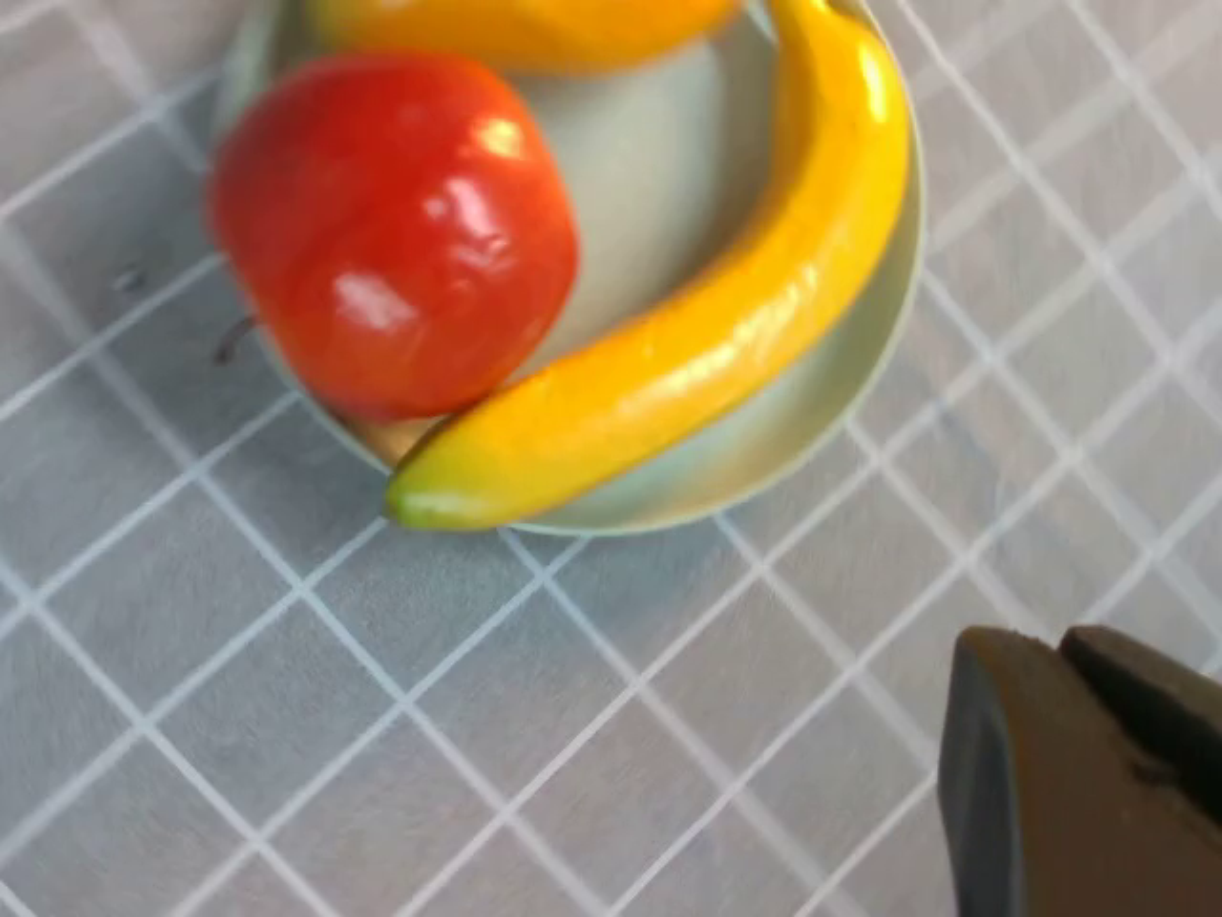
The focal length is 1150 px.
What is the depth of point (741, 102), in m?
0.32
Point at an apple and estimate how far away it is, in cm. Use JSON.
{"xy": [392, 230], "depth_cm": 22.2}
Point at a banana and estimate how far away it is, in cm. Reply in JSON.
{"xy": [707, 325], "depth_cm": 26.1}
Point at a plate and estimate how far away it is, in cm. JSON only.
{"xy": [841, 409], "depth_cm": 29.8}
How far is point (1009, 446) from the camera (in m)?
0.33
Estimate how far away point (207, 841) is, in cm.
27.9
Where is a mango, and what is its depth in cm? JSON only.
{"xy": [518, 29], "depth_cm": 26.2}
